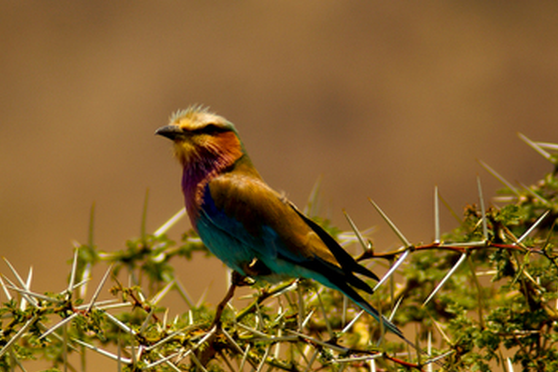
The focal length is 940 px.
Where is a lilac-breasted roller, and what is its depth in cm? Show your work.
Position in the image: (255, 212)
Endpoints: (166, 126), (401, 336)
Apparent span = √((401 - 166)² + (336 - 126)²) = 315 px
Real span ≈ 28.0 cm
Distance from the camera = focal length × real span / apparent span = 940 × 28.0 / 315 = 83.6 cm
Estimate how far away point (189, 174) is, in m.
0.891
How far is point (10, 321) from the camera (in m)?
0.714
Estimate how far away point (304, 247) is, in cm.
77.7
